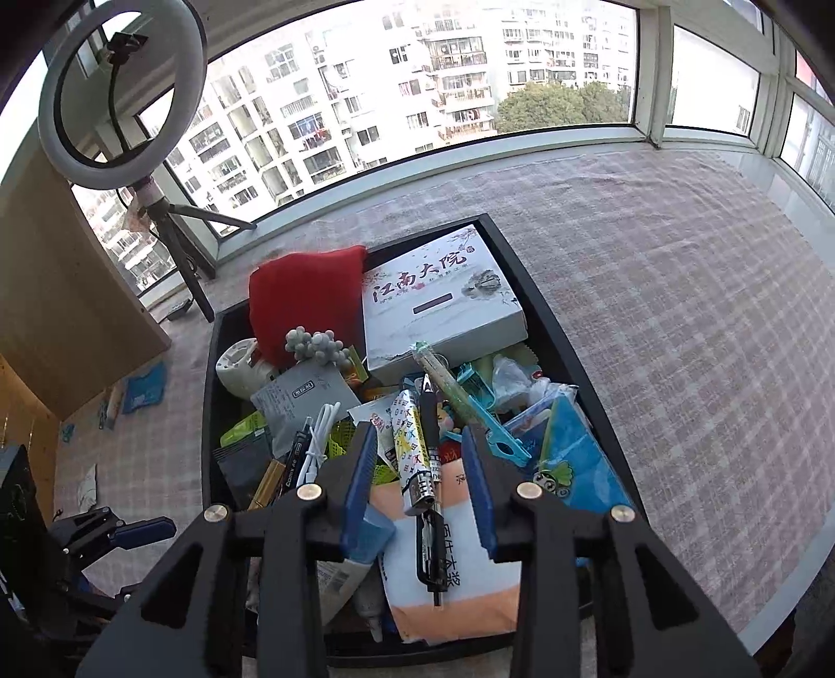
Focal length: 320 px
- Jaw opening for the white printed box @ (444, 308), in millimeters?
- 119 millimeters
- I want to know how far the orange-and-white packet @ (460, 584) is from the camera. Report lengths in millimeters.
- 133 millimeters
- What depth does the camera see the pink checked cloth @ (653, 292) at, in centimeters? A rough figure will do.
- 27 centimeters
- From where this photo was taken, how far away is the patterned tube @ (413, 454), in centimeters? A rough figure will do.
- 17 centimeters
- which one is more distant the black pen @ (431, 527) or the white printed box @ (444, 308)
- the white printed box
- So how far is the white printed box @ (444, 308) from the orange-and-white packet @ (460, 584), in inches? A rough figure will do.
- 7 inches
